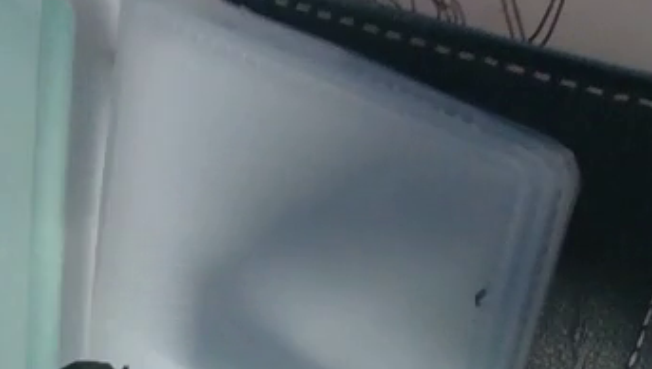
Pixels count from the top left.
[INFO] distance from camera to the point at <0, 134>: 12.2 centimeters
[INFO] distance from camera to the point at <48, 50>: 11.4 centimeters
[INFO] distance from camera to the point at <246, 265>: 10.9 centimeters
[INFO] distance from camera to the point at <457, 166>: 9.1 centimeters
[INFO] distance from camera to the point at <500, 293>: 9.4 centimeters
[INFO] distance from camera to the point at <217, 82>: 10.2 centimeters
